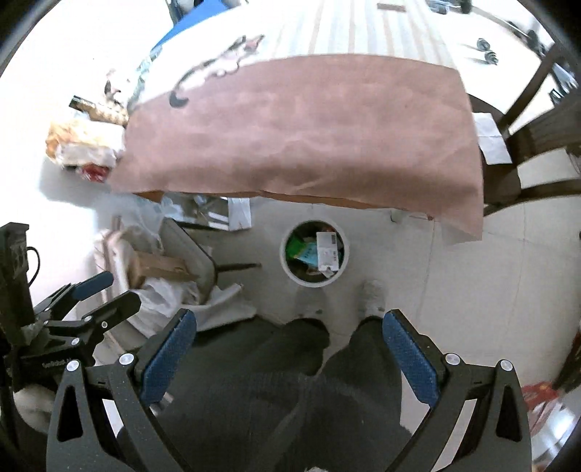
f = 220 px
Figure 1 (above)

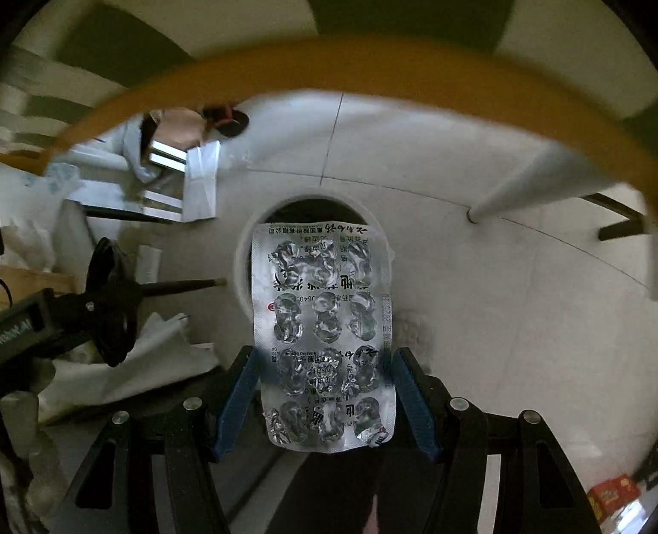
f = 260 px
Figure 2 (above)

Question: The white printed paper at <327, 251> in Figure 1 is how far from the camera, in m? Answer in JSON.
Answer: {"result_m": 0.779}

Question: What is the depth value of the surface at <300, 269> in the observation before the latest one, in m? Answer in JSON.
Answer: {"result_m": 0.894}

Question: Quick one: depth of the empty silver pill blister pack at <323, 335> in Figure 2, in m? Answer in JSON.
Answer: {"result_m": 0.098}

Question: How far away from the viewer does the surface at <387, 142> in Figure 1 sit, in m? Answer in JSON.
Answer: {"result_m": 0.278}

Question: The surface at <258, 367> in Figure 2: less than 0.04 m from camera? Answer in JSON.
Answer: {"result": false}

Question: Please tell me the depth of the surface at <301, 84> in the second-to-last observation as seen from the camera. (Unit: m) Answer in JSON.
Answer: {"result_m": 0.322}

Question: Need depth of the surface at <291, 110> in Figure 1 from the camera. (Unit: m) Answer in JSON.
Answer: {"result_m": 0.327}

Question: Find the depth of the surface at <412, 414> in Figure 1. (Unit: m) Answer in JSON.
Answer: {"result_m": 0.807}

